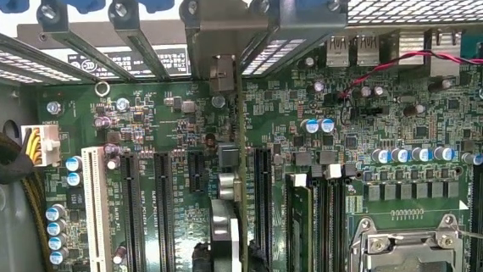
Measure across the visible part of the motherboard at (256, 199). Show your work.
Actual size ≈ 27.4 cm
Edge pixels: (47, 199), (472, 201)
Size in the image = √((472 - 47)² + (201 - 199)²) = 425 px
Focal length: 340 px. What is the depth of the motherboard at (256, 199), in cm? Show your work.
Depth = focal length · actual size / size in the image = 340 · 27.4 / 425 = 21.9 cm
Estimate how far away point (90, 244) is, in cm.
19.9
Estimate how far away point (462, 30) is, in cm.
17.8
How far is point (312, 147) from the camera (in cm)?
21.0
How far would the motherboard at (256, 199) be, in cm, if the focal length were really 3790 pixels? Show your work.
Depth = focal length · actual size / size in the image = 3790 · 27.4 / 425 = 244.3 cm
